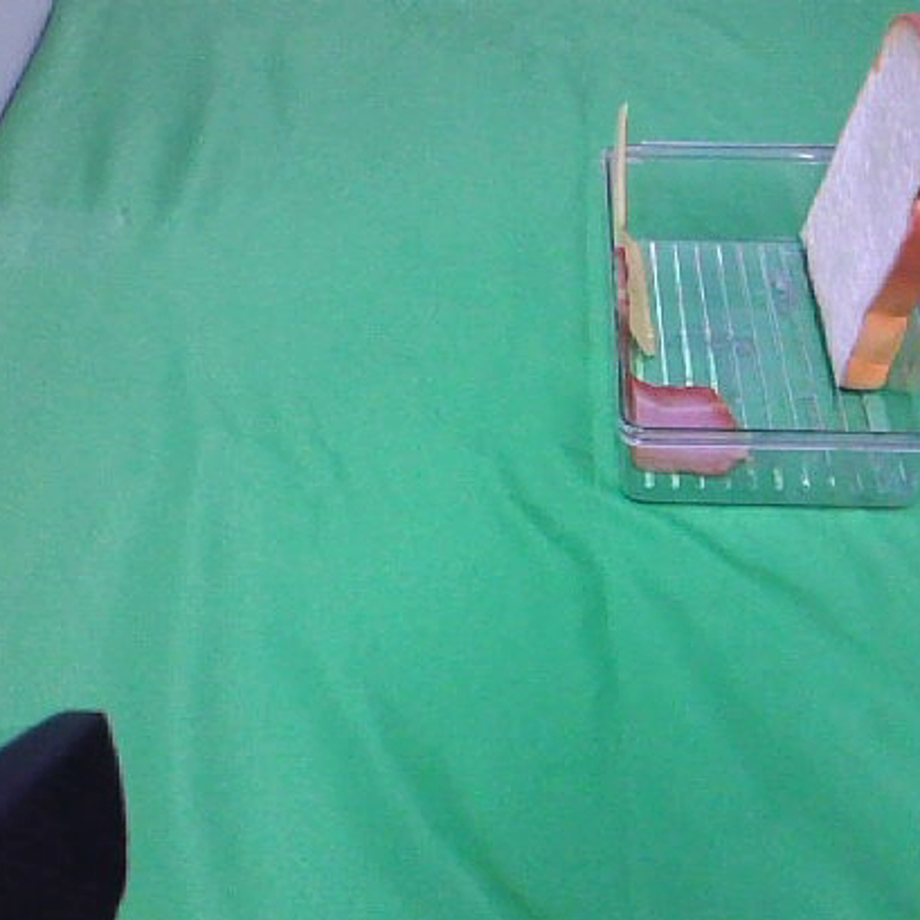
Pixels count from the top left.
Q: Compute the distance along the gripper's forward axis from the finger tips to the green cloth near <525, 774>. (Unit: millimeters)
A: 222 millimeters
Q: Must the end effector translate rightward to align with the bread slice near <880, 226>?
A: yes
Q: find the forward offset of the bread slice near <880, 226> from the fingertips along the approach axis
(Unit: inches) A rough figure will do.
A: 15 inches
